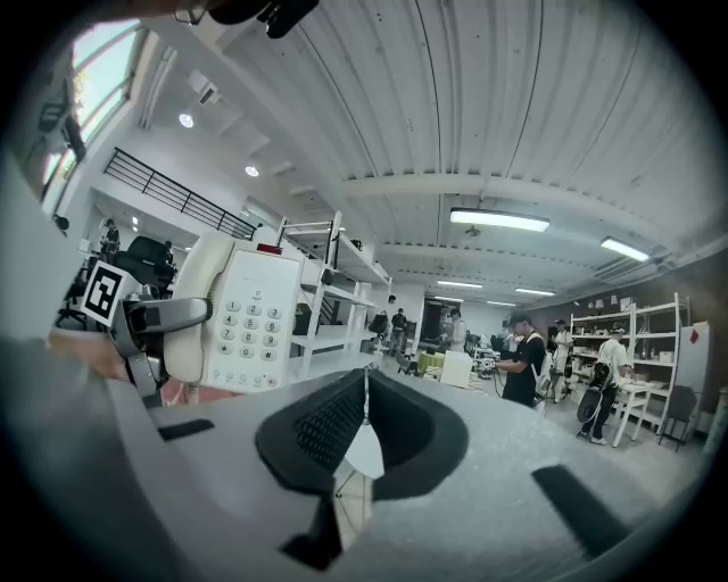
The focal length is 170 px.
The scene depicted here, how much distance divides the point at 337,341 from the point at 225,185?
24.447 feet

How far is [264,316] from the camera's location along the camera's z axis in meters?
0.216

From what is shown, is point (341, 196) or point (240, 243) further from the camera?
point (341, 196)

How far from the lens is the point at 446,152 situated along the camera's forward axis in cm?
135.4

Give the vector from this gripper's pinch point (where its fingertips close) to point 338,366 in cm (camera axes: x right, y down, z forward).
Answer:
(-32.2, 88.3, 179.7)

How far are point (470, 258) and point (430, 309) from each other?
3.806m

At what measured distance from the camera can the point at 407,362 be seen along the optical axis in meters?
2.759

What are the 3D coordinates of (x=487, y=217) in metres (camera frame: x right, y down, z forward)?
(1.365, -0.788, 1.624)

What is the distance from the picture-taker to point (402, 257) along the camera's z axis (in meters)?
4.537

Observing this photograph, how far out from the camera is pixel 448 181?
1.577 meters

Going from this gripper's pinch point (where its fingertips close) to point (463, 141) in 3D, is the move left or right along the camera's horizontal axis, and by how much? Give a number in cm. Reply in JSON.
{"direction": "right", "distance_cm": 90.1}

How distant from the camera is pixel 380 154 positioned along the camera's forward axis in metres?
1.574

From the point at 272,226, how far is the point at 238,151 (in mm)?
3240

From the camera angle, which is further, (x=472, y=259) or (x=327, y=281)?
(x=472, y=259)

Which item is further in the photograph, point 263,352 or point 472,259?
point 472,259

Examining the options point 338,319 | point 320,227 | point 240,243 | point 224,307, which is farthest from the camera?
point 338,319

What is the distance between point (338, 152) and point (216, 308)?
2129 millimetres

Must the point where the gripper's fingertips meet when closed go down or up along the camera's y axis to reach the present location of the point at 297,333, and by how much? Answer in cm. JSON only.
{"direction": "down", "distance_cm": 31.5}

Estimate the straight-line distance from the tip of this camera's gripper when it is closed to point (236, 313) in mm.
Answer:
190

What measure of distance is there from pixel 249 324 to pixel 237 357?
0.047 meters

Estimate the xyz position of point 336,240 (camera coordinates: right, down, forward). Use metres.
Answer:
(-0.222, -0.346, 1.227)

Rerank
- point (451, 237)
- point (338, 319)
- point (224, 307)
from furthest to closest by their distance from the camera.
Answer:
1. point (338, 319)
2. point (451, 237)
3. point (224, 307)

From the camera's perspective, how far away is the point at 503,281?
4.415m

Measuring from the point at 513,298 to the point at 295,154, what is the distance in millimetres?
7138

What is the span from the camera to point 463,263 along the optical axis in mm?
3912

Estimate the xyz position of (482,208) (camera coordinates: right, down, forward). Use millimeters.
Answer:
(1591, -1078, 1960)

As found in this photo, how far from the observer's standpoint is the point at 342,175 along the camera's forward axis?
199.7 centimetres
